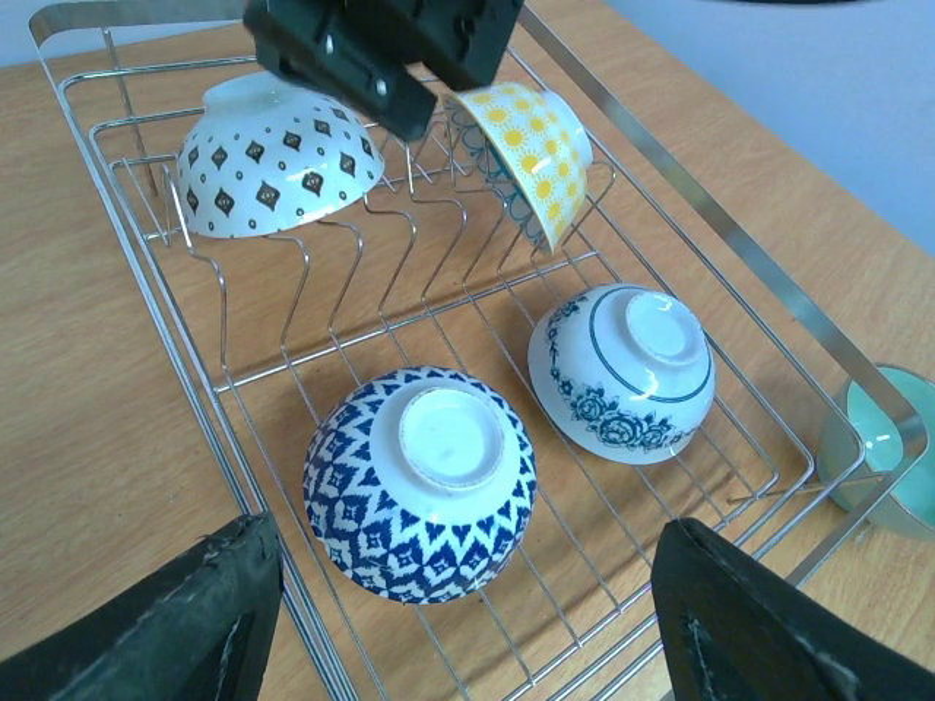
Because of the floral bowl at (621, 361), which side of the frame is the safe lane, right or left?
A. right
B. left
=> B
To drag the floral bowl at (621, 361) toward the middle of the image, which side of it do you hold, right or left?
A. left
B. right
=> A
